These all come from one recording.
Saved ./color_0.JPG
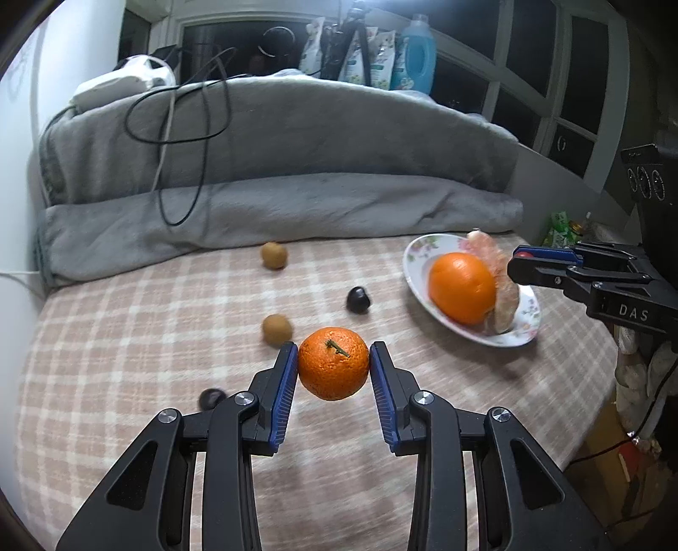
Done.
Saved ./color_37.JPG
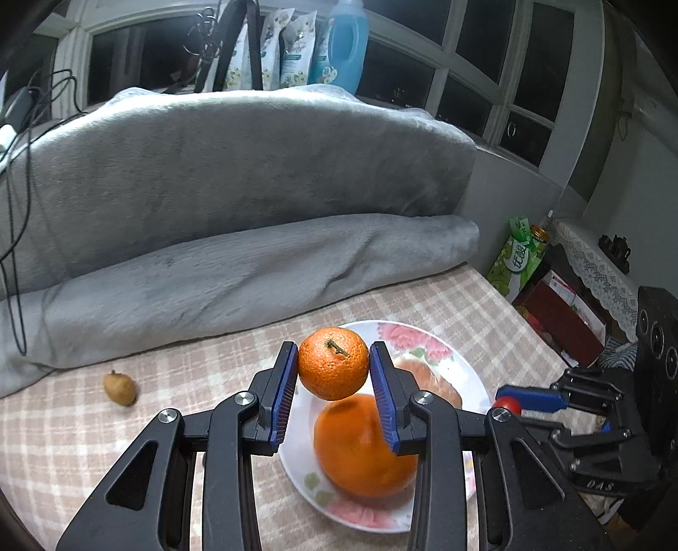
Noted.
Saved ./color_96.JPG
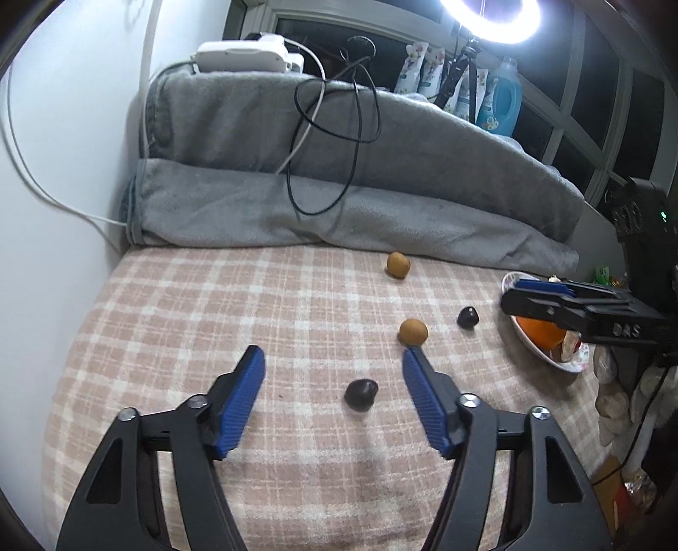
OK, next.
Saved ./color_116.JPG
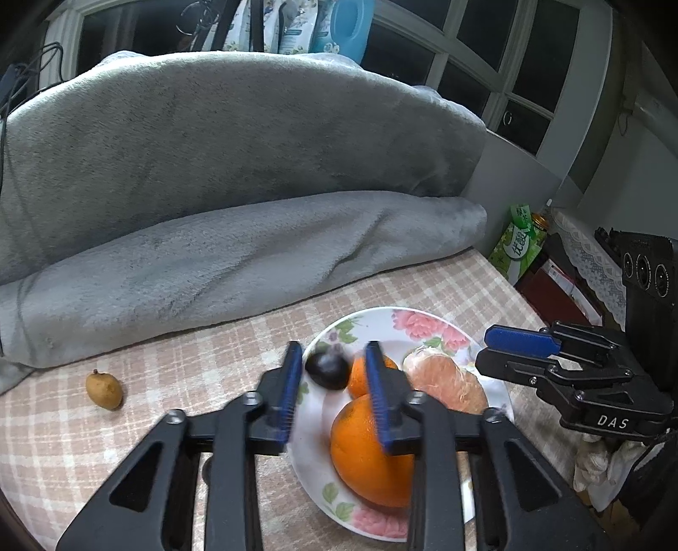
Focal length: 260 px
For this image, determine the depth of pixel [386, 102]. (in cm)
approx. 19.4 cm
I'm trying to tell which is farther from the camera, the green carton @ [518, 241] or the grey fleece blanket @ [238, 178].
the green carton
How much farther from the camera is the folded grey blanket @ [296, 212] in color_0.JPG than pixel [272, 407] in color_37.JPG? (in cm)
22.0 cm
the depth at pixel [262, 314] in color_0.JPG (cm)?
approx. 23.1 cm
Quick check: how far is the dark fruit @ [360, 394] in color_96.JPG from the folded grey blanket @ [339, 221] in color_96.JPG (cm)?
approx. 20.2 cm
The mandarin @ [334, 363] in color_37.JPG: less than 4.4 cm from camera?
no
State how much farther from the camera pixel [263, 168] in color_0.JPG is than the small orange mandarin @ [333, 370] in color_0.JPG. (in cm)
approx. 19.1 cm
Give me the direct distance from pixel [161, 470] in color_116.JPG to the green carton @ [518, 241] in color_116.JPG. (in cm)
approx. 76.4 cm
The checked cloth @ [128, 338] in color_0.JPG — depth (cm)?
approx. 18.1 cm
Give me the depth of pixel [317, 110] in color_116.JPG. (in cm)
approx. 17.3 cm
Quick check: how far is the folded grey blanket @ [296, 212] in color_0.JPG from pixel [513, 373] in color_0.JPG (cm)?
approx. 29.7 cm
